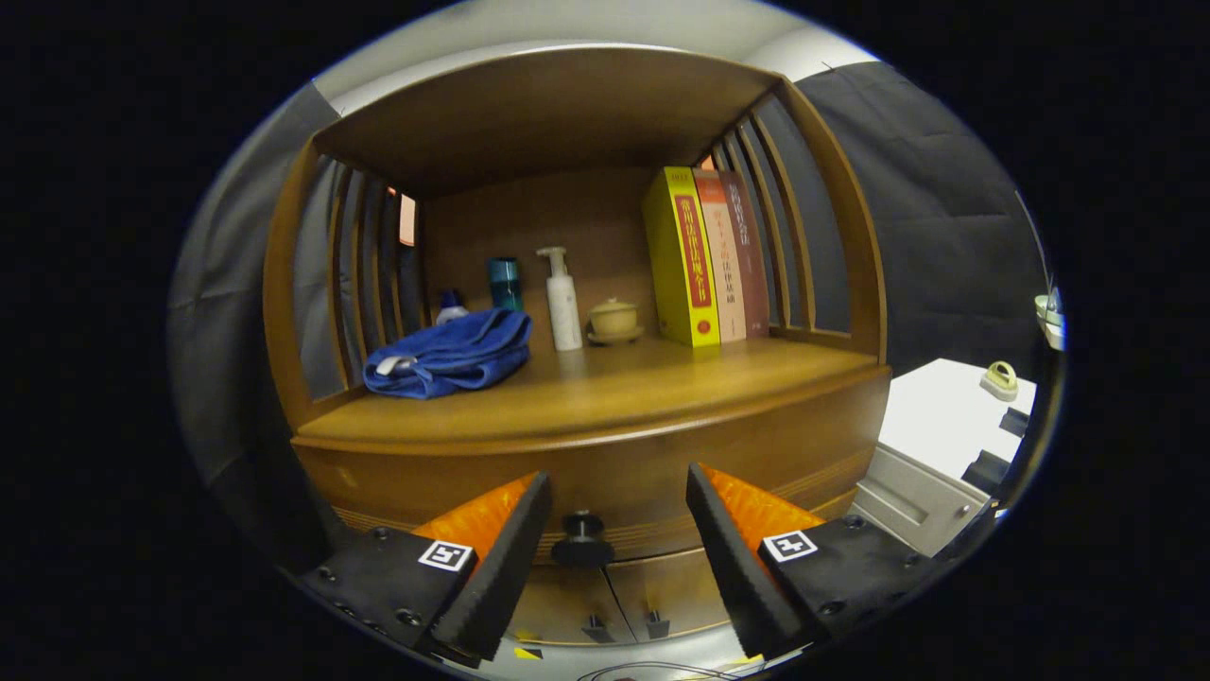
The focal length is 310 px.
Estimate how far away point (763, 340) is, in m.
0.395
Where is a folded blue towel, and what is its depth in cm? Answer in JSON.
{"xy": [452, 356], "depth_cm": 30.5}
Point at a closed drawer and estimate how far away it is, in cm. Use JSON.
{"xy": [624, 473], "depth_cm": 17.7}
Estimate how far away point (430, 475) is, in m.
0.168
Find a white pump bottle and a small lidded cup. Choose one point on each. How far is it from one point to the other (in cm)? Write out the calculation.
White pump bottle: at (563, 301), depth ≈ 52.4 cm
Small lidded cup: at (613, 319), depth ≈ 50.0 cm
Offset in the image plane ≈ 9.4 cm
Depth offset = 52.4 - 50.0 = 2.4 cm
Straight-line distance = √(offset in the image plane² + depth offset²) = √(9.4² + 2.4²) = 9.7 cm
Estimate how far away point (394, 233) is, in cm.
39.2
